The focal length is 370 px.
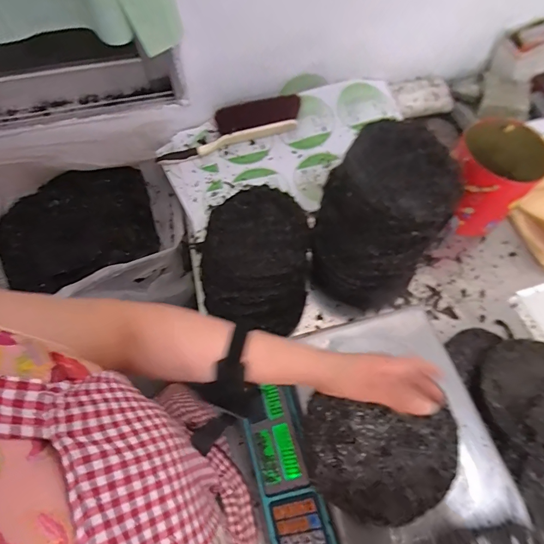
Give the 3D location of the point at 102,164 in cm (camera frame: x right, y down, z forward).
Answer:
(-43.5, -27.5, 94.2)

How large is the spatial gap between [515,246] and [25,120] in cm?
115.7

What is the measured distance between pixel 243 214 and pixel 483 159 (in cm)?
53.3

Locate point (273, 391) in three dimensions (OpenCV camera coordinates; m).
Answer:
(0.003, 0.184, 0.562)

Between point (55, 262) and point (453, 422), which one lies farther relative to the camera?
point (55, 262)

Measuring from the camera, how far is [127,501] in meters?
0.206

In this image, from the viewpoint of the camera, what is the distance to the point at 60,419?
0.655 feet

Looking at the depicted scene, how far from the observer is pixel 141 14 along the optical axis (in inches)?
26.96

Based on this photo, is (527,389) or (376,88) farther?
(376,88)

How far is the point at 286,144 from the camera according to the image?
891mm

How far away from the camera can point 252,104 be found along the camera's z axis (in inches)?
33.63

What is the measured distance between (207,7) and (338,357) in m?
0.701

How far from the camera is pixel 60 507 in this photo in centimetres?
17.9

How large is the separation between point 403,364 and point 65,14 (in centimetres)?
78.9

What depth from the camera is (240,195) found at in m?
0.717

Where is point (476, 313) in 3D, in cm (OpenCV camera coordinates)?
(41.3, 8.4, 74.0)

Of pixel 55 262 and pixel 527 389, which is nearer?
pixel 527 389

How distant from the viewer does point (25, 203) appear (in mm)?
986

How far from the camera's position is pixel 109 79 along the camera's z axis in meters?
0.835

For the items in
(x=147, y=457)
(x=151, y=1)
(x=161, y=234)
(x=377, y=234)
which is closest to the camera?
(x=147, y=457)

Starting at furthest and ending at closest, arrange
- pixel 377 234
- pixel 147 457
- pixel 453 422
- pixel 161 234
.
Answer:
1. pixel 161 234
2. pixel 377 234
3. pixel 453 422
4. pixel 147 457

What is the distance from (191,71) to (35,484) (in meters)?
0.834

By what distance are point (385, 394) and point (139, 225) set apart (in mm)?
799
